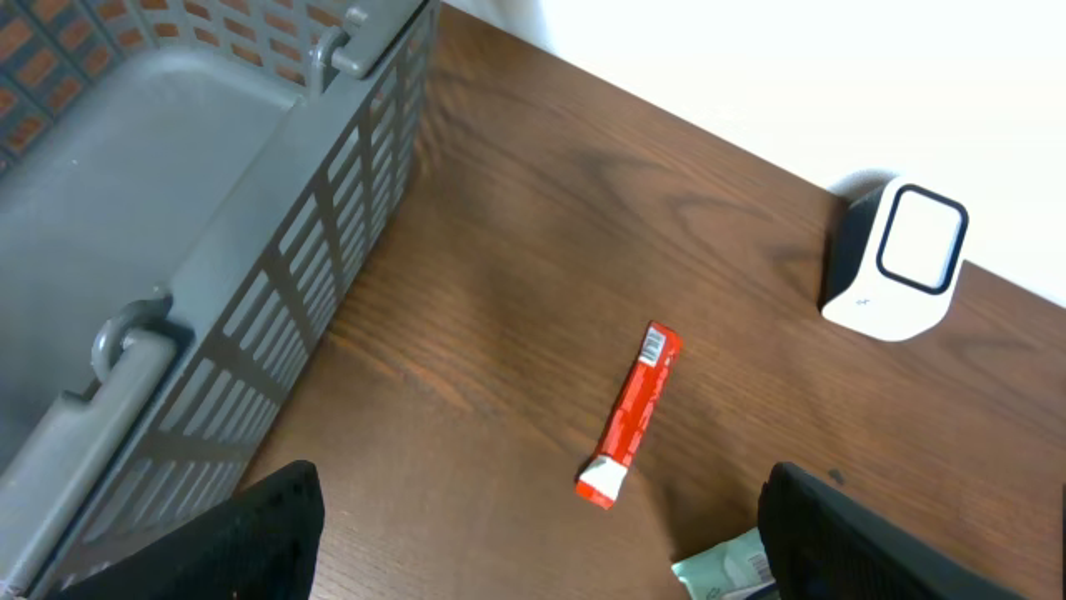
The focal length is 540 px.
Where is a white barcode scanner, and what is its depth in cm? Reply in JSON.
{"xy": [901, 234], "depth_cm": 45.6}
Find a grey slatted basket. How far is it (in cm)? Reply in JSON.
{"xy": [290, 82], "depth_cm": 42.2}
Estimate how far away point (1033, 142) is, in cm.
43.2
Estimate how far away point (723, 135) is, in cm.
55.0
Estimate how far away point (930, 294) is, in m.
0.45
